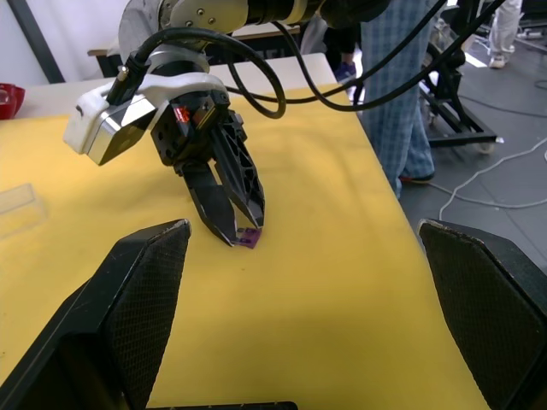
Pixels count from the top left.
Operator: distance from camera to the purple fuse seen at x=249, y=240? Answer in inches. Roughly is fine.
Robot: Roughly 10 inches from the viewpoint.
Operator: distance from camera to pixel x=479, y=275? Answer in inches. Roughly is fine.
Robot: Roughly 3 inches from the viewpoint.
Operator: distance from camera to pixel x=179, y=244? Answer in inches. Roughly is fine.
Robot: Roughly 4 inches from the viewpoint.
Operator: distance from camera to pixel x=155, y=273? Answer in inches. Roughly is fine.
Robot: Roughly 3 inches from the viewpoint.
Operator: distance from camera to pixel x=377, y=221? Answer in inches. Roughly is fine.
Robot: Roughly 10 inches from the viewpoint.
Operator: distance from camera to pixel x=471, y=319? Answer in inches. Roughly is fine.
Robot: Roughly 3 inches from the viewpoint.
